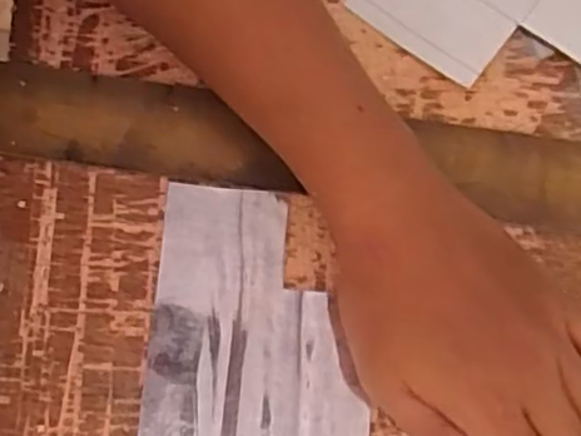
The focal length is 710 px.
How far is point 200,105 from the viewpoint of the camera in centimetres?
35.3

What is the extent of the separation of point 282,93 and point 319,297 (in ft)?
0.34

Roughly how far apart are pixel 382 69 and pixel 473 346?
147mm

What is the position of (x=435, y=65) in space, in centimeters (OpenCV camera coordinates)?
(7.2, -7.8, 36.9)

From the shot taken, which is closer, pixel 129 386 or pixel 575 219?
pixel 129 386

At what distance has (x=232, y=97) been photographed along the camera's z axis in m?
0.32

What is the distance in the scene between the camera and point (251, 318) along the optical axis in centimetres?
33.8

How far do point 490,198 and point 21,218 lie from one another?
232 millimetres

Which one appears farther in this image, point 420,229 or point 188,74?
point 188,74

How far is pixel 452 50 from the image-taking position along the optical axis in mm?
369

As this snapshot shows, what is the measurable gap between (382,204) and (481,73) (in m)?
0.11

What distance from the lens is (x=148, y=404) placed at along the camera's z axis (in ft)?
1.08

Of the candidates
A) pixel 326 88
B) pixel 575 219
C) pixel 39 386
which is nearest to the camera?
pixel 326 88

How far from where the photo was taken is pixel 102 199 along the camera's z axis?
13.52 inches

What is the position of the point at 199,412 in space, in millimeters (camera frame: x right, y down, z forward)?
(-43, 90, 330)

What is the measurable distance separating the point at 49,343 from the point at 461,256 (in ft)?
0.63

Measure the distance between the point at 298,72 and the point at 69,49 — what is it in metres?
0.14

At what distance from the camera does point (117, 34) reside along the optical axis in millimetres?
360

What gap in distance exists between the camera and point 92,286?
336 mm

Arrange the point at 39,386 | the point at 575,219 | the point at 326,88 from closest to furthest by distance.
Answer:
the point at 326,88
the point at 39,386
the point at 575,219

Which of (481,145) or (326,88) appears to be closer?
(326,88)

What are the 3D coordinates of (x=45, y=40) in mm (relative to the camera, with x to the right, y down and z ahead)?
(-128, -92, 354)

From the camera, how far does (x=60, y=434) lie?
32.2cm
